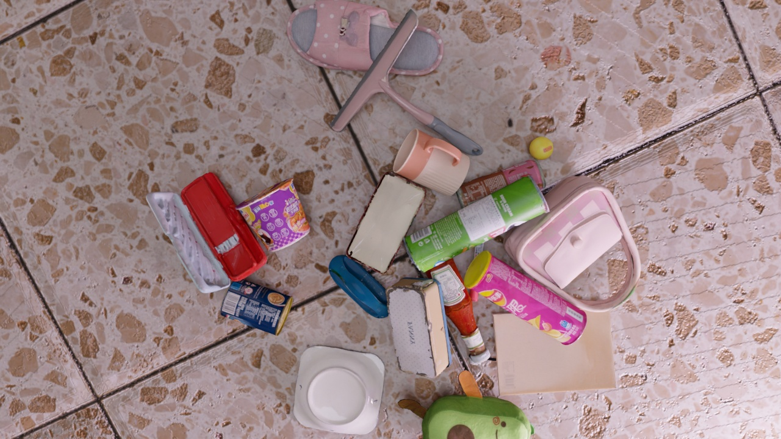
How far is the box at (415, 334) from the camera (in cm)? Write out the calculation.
Endpoints: (411, 277), (426, 377)
Physical size: about 17.6 cm
Size in the image = sqrt((426 - 411)^2 + (377 - 277)^2) = 101 px
Focal length: about 560 px
Depth = focal length * physical size / size in the image = 560 * 17.6 / 101 = 97.6 cm
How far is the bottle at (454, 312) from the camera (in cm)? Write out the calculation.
Endpoints: (439, 263), (486, 361)
Physical size: about 19.3 cm
Size in the image = sqrt((486 - 439)^2 + (361 - 263)^2) = 109 px
Depth = focal length * physical size / size in the image = 560 * 19.3 / 109 = 99.2 cm
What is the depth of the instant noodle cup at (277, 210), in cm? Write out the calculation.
Endpoints: (237, 210), (292, 179)
Physical size: about 11.1 cm
Size in the image = sqrt((292 - 237)^2 + (210 - 179)^2) = 63 px
Depth = focal length * physical size / size in the image = 560 * 11.1 / 63 = 98.7 cm
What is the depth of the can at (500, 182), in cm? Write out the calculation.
Endpoints: (456, 193), (542, 173)
Physical size: about 15.3 cm
Size in the image = sqrt((542 - 456)^2 + (193 - 173)^2) = 88 px
Depth = focal length * physical size / size in the image = 560 * 15.3 / 88 = 97.4 cm
